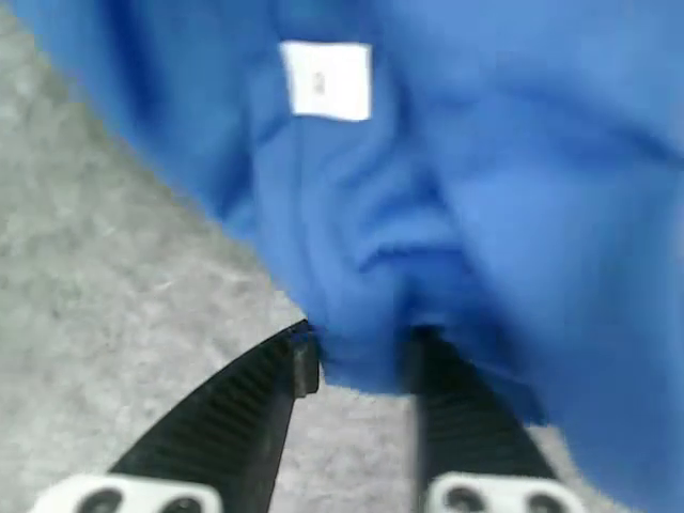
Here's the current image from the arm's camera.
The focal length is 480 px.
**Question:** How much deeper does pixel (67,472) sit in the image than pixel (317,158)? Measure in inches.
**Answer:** 3.4 in

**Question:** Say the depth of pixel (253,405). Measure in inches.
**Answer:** 3.9 in

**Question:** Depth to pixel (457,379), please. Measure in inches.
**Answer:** 4.2 in

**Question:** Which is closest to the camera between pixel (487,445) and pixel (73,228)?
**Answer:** pixel (487,445)

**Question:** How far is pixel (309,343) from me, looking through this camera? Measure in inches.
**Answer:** 4.8 in

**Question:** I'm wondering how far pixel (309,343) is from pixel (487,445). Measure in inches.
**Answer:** 2.0 in

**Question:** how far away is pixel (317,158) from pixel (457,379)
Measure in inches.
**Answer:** 2.3 in

